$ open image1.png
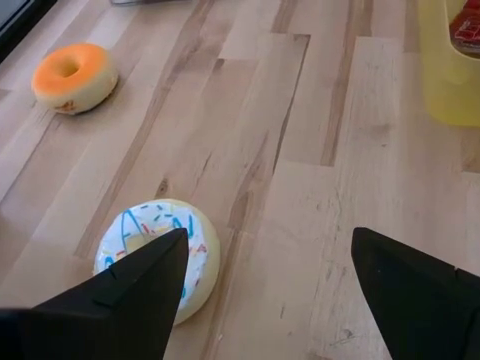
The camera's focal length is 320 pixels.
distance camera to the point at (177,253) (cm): 9.2
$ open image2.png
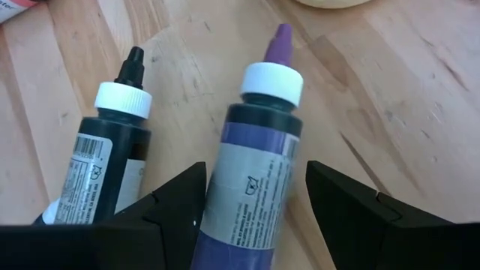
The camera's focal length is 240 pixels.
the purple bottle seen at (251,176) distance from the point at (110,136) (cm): 7.2
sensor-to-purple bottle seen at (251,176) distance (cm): 9.2
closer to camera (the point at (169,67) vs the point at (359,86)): point at (359,86)
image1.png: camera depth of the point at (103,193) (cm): 26.6
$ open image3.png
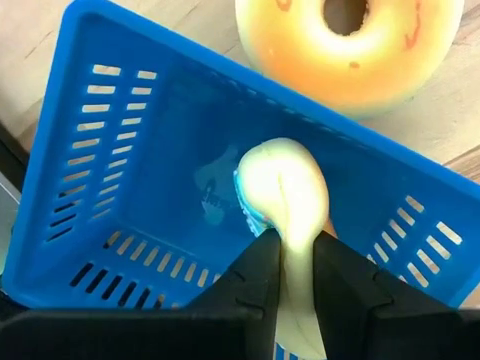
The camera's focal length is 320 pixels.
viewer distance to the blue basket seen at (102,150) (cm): 13.5
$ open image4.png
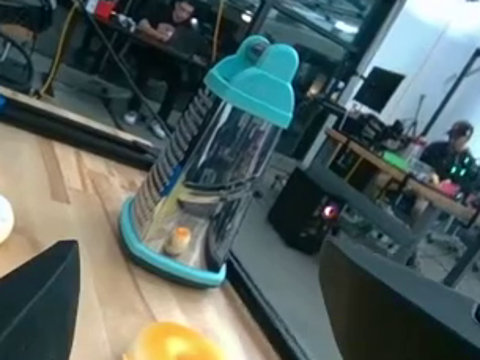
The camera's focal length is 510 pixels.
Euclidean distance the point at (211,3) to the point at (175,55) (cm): 56.8
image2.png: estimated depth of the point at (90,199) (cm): 11.1
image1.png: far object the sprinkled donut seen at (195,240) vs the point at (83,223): point at (83,223)
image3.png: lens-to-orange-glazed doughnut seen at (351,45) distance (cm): 11.1
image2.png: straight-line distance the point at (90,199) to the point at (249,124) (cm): 8.1
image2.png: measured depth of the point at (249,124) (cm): 9.6
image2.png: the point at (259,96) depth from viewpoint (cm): 9.9
